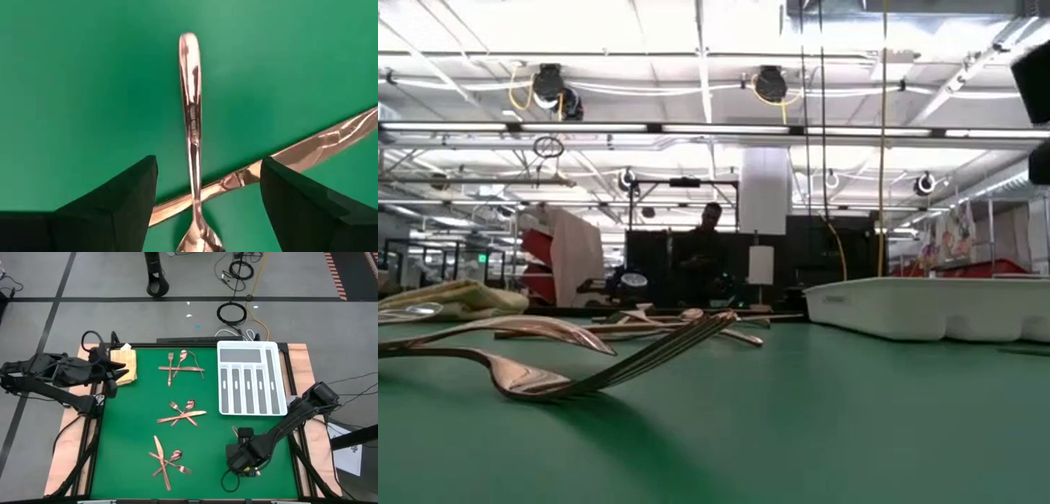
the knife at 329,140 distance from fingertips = 0.08 meters
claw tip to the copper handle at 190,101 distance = 0.03 meters
